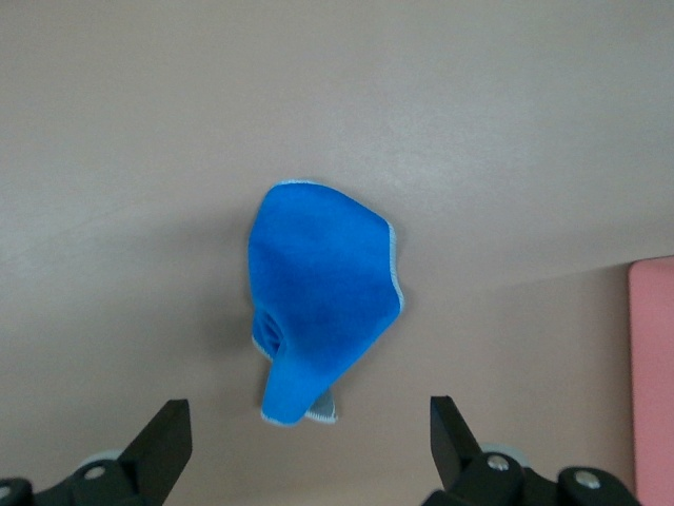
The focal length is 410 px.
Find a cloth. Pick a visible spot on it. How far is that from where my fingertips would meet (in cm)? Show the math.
Where the fingertips would meet: at (312, 403), depth ≈ 16.4 cm
Cloth: at (326, 292), depth ≈ 37.8 cm
Ahead = object depth - fingertip depth = 37.8 - 16.4 = 21.4 cm
Right of the fingertips ≈ -0.1 cm
Down from the fingertips ≈ -2.5 cm
Total distance = √(ahead² + right² + down²) = √(21.4² + (-0.1)² + (-2.5)²) = 21.5 cm
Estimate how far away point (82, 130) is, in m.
0.380
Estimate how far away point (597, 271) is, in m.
0.392
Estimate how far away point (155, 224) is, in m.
0.391
